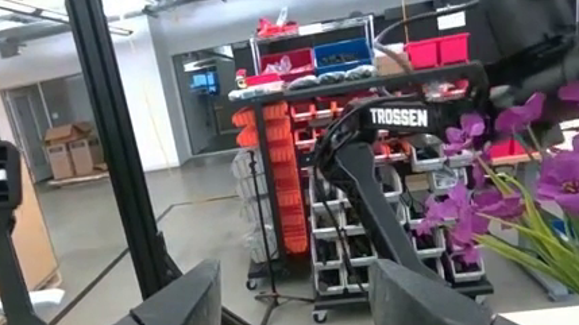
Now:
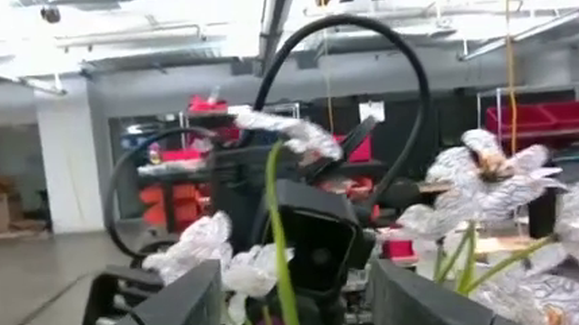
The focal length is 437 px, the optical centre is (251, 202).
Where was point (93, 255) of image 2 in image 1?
[174, 189]
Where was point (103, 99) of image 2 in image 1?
[165, 36]
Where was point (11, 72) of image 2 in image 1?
hidden
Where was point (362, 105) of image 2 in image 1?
[439, 12]
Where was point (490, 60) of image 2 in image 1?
out of view
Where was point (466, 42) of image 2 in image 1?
out of view
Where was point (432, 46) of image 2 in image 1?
out of view
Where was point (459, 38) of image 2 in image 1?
out of view
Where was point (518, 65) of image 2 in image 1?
out of view
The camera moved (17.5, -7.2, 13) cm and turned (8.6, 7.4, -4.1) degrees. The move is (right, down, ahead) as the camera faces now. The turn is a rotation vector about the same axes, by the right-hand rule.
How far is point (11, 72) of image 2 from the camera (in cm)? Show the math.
In image 1: hidden, so can't triangulate
Depth by eye ≈ 451.4 cm
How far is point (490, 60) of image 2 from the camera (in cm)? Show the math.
In image 1: out of view, so can't triangulate
Depth by eye ≈ 455.2 cm
